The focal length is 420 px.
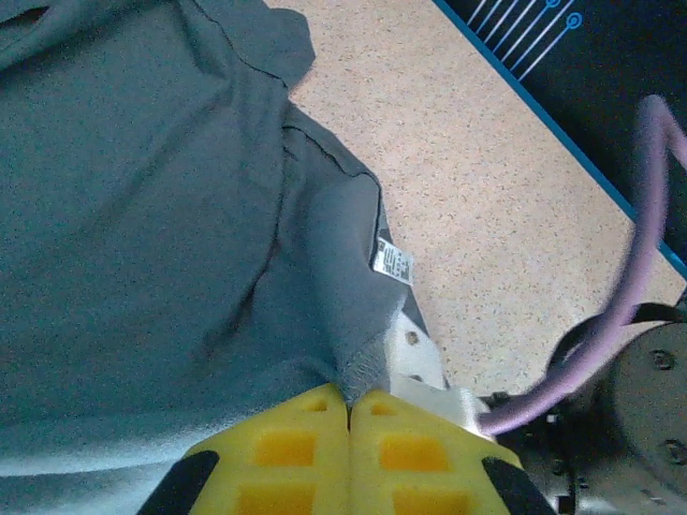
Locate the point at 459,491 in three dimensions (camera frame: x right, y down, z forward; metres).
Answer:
(0.016, 0.033, 0.058)

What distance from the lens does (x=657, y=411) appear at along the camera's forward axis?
0.124 m

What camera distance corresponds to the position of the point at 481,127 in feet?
1.641

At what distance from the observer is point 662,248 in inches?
20.83

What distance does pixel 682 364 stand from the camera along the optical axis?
12.9 cm

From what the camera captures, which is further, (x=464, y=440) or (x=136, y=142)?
(x=136, y=142)

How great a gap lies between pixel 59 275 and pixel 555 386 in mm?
311

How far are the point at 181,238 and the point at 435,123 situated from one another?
1.009ft

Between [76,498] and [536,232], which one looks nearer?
[76,498]

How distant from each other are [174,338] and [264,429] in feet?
0.823

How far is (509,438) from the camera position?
185 millimetres

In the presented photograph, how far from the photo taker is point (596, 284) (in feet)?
1.501

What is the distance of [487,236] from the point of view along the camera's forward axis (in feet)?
1.423

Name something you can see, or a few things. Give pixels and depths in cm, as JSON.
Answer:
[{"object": "dark grey t-shirt", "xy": [141, 215], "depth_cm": 32.4}]

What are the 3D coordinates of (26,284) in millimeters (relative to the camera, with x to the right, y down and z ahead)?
(-215, 19, 280)

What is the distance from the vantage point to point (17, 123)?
320 mm

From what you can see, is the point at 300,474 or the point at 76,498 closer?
the point at 300,474

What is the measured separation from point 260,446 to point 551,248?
0.459 metres
